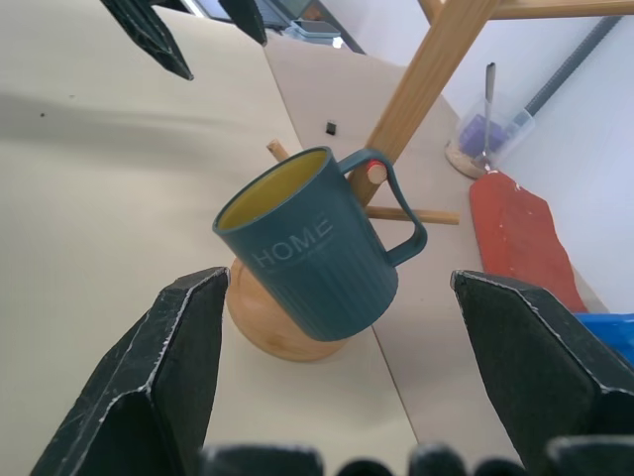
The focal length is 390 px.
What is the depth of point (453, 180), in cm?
61.4
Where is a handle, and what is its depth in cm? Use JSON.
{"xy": [412, 247], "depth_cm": 24.5}
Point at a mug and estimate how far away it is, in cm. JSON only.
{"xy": [295, 225], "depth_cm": 19.5}
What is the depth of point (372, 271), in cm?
22.8
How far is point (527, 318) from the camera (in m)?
0.07
